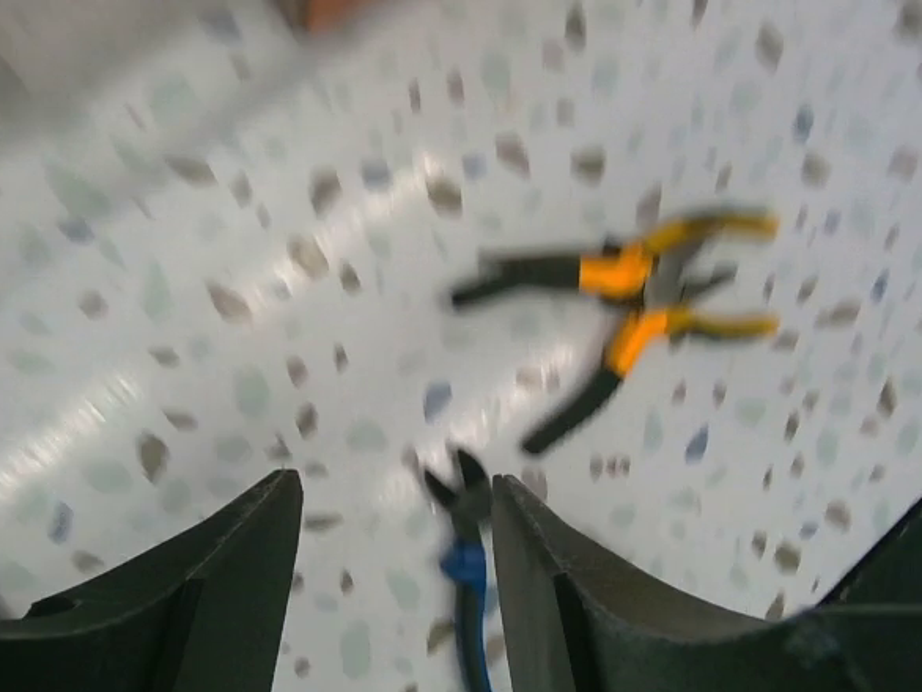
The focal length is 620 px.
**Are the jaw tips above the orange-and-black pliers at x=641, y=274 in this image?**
No.

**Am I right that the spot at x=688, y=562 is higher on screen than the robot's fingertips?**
No.

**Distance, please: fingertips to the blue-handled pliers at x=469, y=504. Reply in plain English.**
0.15 metres in a straight line.

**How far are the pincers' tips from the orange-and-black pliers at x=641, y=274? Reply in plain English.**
That's about 0.19 metres.

